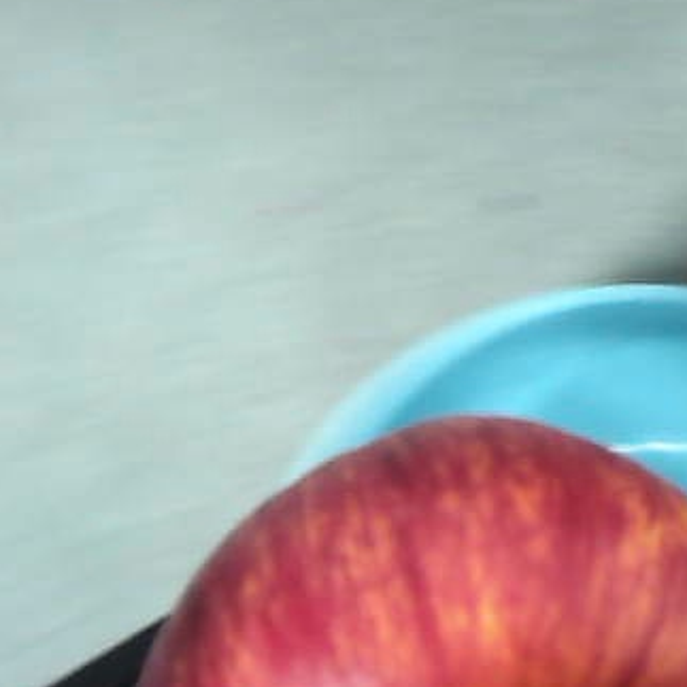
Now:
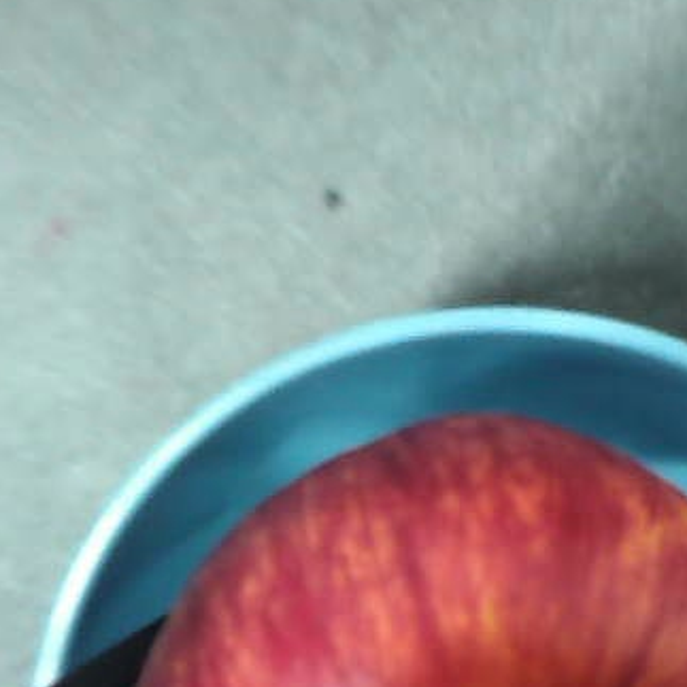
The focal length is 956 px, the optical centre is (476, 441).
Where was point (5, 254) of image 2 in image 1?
[216, 232]
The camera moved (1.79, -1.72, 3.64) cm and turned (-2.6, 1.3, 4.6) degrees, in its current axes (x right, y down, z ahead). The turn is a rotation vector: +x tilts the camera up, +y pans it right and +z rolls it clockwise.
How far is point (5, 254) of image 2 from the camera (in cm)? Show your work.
Same point in image 1: (216, 232)
Lens distortion: small
Corrected for the turn = (216, 232) rotated by (2.6, -1.3, -4.6) degrees = (172, 207)
Shift in x = 172 - 5 = 167 px
Pixels from centre = 172 - 476 = -304 px
Depth = (focal length × move right - pixels from centre × move ahead) / shift = (956 × 1.79 - (-304) × 3.64) / 167 = (1711.24 - (-1106.56)) / 167 = 2817.8 / 167 = 16.9 cm
